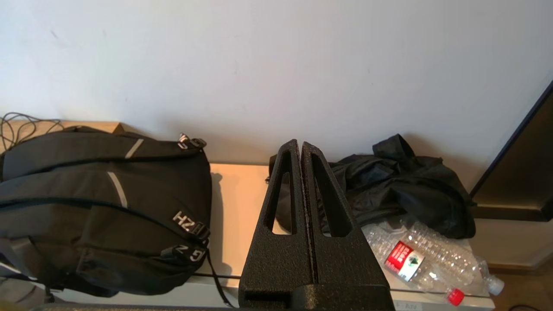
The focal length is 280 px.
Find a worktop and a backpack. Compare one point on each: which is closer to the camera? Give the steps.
Worktop: pixel (235, 194), depth ~ 75.0 cm
Backpack: pixel (99, 203), depth ~ 46.3 cm
Comparison: 46.3 < 75.0
Closer: backpack
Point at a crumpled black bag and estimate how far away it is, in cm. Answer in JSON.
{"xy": [401, 190], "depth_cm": 58.7}
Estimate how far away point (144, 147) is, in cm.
57.6
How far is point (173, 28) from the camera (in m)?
0.56
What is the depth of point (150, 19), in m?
0.55
